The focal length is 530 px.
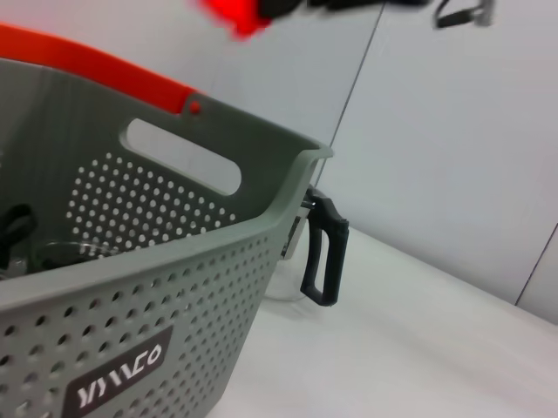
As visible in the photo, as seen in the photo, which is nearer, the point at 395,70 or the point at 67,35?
the point at 67,35

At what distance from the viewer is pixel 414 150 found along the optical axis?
0.902 m

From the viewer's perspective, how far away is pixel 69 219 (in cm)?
44.2

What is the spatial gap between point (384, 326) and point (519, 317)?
1.016ft

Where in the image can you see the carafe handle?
[324,252]

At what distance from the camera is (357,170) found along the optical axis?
3.118 ft

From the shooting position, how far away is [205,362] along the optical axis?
11.39 inches

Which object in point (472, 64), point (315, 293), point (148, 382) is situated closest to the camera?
point (148, 382)

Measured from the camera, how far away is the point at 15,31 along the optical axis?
15.02 inches

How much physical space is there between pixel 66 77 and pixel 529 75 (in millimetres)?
684

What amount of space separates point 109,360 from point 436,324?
1.753 feet

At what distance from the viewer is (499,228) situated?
0.860 metres

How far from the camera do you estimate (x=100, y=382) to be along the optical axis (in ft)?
0.649

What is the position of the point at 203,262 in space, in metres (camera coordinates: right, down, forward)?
(-0.030, 0.022, 0.231)

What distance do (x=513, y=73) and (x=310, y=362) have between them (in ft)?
1.954

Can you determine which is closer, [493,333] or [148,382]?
[148,382]

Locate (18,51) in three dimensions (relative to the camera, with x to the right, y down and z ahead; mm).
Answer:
(-185, -117, 389)

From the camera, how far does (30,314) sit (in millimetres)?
152
